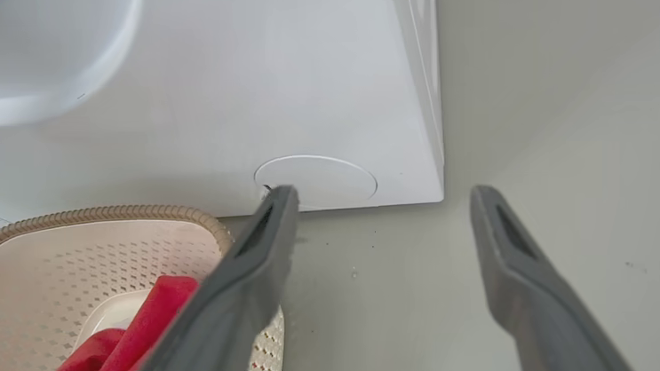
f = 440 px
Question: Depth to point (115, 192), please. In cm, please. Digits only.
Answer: 47.1

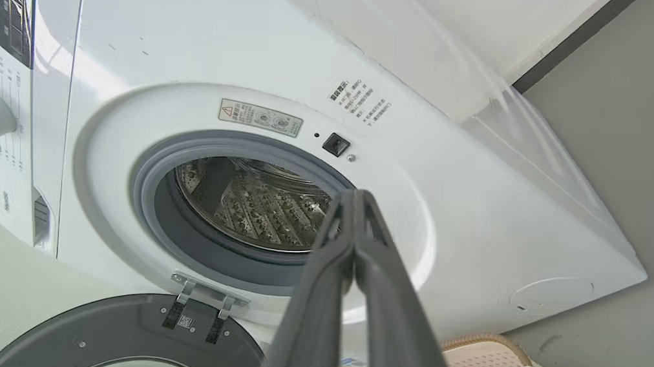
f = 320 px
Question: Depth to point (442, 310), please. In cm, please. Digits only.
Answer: 50.1

